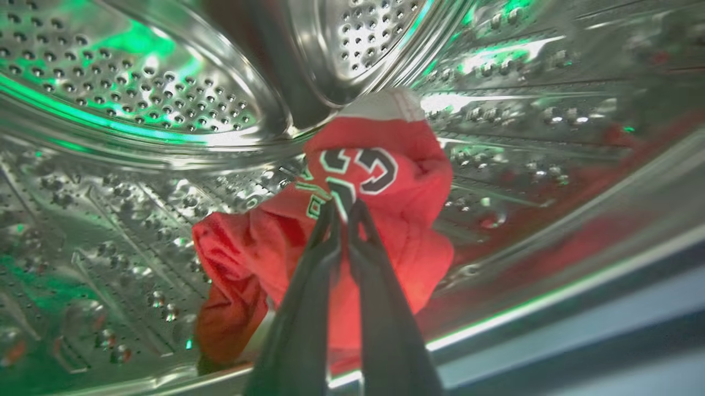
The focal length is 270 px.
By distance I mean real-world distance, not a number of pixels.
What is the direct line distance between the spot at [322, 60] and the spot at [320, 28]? roughly 37 millimetres
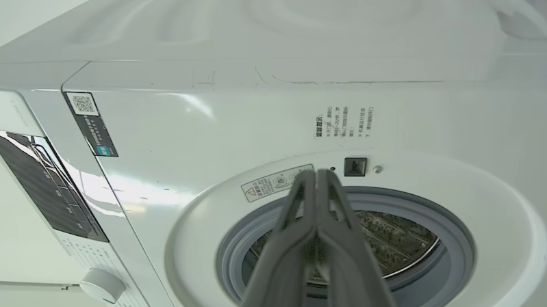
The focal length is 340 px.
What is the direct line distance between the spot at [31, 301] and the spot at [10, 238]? roughly 276 millimetres
